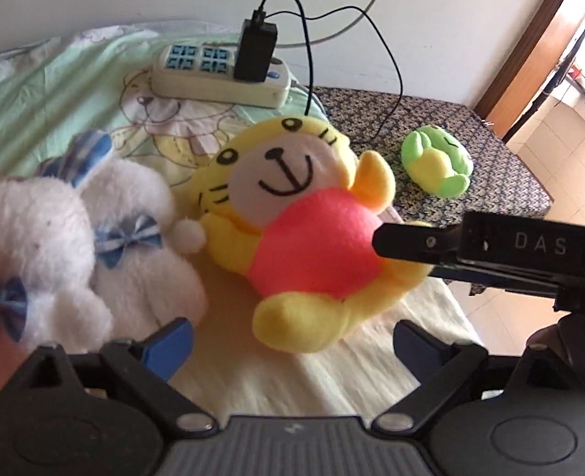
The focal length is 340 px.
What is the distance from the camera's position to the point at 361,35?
26.41 inches

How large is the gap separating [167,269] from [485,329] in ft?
4.87

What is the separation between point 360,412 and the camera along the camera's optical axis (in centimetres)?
21.0

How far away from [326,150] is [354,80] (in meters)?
0.66

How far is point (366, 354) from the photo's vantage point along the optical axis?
23.9cm

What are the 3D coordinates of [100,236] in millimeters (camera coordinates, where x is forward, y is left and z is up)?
(175, 111, 1)

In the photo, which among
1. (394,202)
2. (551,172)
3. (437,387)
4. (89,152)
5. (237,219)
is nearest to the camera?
(437,387)

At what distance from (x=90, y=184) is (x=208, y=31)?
0.45 meters

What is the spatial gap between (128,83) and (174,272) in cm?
29.2

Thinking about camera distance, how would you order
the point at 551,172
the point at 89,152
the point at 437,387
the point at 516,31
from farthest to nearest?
the point at 551,172 → the point at 516,31 → the point at 89,152 → the point at 437,387

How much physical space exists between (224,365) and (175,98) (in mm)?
303

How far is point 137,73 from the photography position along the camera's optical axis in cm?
36.7

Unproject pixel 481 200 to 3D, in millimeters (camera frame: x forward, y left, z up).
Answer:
(681, -425, 85)

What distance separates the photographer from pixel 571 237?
0.288 ft

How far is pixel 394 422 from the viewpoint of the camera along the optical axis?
0.196ft

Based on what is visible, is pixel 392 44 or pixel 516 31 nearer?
pixel 392 44

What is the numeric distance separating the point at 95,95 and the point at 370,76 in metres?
0.69

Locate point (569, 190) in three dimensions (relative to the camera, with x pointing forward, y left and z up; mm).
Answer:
(1762, -1914, 336)

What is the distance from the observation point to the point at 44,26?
349mm

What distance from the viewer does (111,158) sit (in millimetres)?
184

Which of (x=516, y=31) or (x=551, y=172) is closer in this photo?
(x=516, y=31)

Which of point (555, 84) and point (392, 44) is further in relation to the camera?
point (555, 84)

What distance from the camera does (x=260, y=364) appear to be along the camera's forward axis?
214 mm
